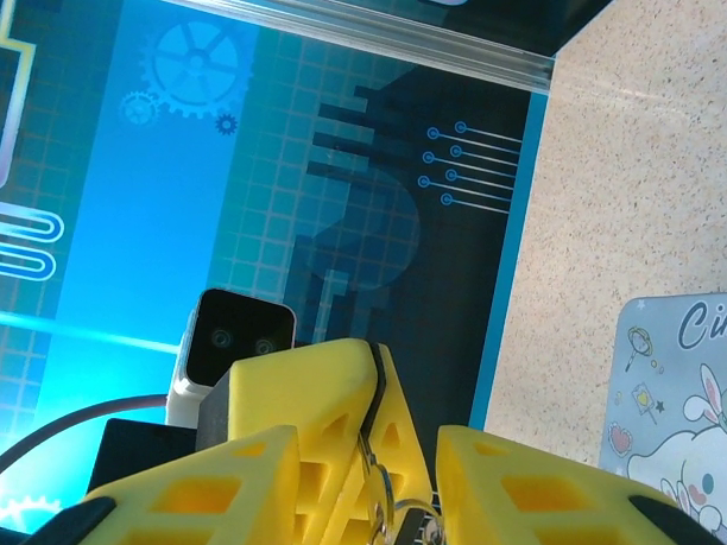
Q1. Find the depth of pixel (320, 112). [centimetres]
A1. around 67.3 cm

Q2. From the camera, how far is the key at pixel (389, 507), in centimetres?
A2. around 10.4 cm

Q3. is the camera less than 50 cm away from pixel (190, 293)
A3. nope

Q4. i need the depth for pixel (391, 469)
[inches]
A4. around 4.2 in

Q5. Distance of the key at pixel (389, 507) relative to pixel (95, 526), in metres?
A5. around 0.064 m

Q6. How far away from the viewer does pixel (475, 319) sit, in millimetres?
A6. around 695 mm

